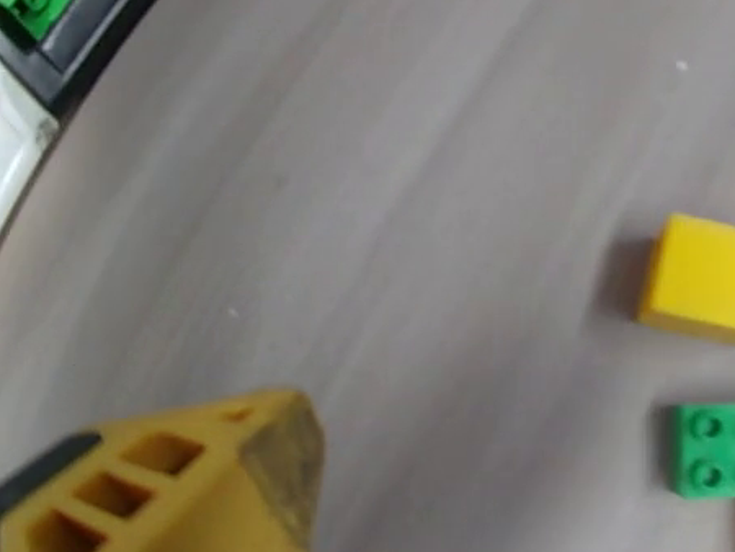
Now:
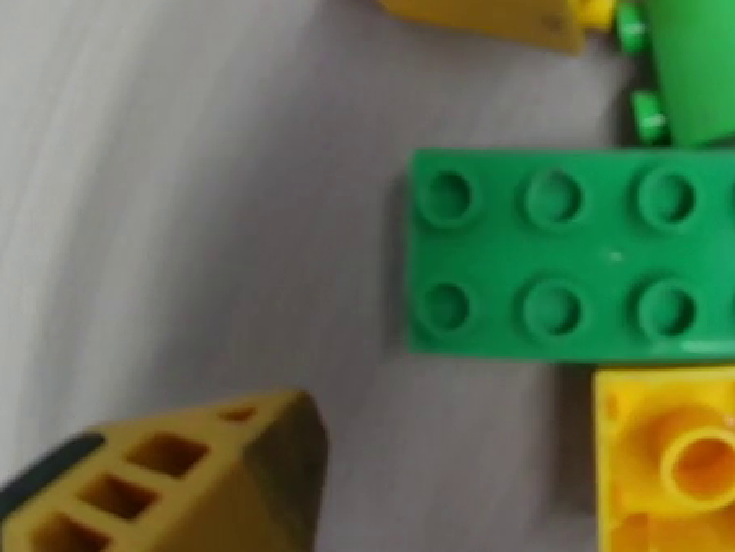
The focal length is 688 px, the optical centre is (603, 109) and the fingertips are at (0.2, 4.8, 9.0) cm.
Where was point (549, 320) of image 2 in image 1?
out of view
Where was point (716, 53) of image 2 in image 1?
out of view
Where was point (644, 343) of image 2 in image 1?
out of view
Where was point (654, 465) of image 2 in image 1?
out of view
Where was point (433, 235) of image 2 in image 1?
[701, 443]
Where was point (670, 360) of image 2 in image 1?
out of view
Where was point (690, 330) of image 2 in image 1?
out of view
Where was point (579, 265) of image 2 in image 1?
out of view
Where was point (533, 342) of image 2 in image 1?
out of view
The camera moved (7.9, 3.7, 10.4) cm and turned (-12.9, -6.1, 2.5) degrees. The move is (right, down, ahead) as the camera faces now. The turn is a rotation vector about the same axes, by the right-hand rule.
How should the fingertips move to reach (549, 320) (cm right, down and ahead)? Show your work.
Match in image 1: out of view, so can't triangulate
Depth by eye ≈ 9.4 cm
Right of the camera = (x − centre x) × depth / focal length = (549 − 603) × 9.4 / 688 = -0.7 cm
Down from the camera = (y − centre y) × depth / focal length = (320 − 109) × 9.4 / 688 = 2.9 cm
From the fingertips = (right, down, depth) − fingertips = (-0.7, 2.9, 9.4) − (0.2, 4.8, 9.0) = (-0.9, -1.9, 0.4) cm
Between the fingers? maybe
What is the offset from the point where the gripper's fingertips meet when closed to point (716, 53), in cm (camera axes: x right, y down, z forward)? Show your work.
Match in image 1: out of view, so can't triangulate
Depth by eye ≈ 9.7 cm
Right of the camera = (x − centre x) × depth / focal length = (716 − 603) × 9.7 / 688 = 1.6 cm
Down from the camera = (y − centre y) × depth / focal length = (53 − 109) × 9.7 / 688 = -0.8 cm
From the fingertips = (right, down, depth) − fingertips = (1.6, -0.8, 9.7) − (0.2, 4.8, 9.0) = (1.4, -5.6, 0.7) cm
Between the fingers? no
